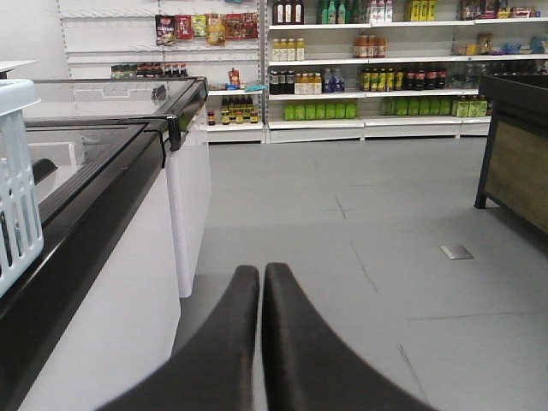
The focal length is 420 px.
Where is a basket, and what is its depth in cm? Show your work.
Position in the image: (21, 240)
Edges: (21, 80), (21, 272)
Span in the image = 272 − 80 = 192 px
Physical span ≈ 15.4 cm
Depth = focal length × physical span ÷ span in the image = 420 × 15.4 ÷ 192 = 33.7 cm
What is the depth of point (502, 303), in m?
1.68
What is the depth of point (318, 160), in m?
3.50
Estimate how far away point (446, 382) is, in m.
1.32
